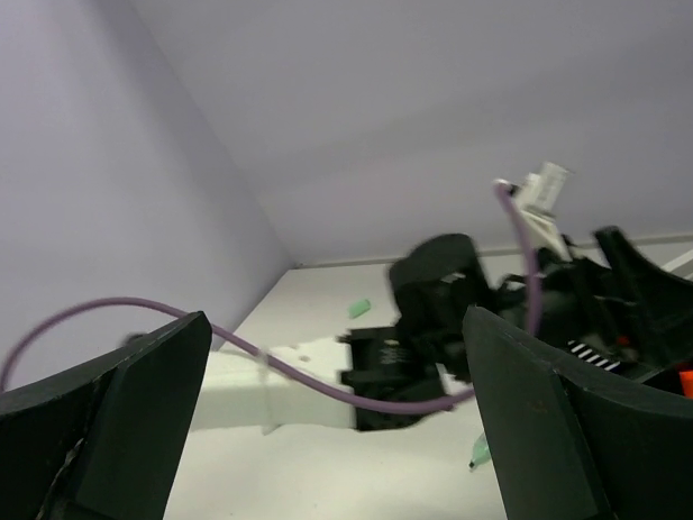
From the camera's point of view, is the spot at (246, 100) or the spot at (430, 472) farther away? The spot at (246, 100)
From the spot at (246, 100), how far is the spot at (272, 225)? 33.5 cm
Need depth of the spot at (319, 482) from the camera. 58.7 cm
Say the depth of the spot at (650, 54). 55.5 cm
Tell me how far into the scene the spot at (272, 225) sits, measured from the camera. 116.9 cm
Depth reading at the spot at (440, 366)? 34.2 cm
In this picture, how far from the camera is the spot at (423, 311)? 31.1 cm
